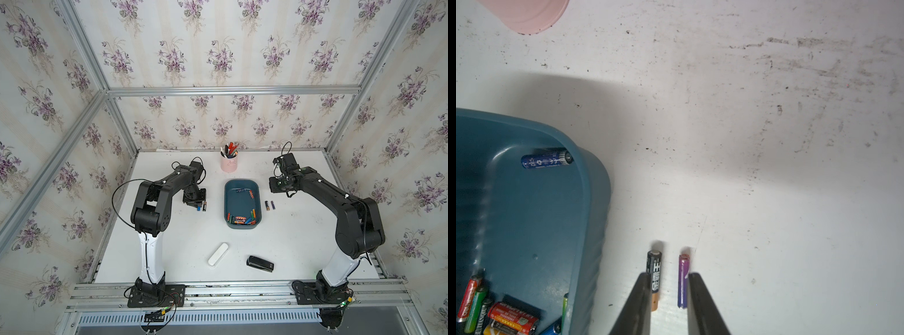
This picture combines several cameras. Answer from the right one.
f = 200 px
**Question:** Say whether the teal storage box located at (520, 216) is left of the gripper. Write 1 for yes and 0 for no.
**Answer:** 1

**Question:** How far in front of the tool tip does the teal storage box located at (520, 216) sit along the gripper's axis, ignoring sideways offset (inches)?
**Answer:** 4.0 in more.

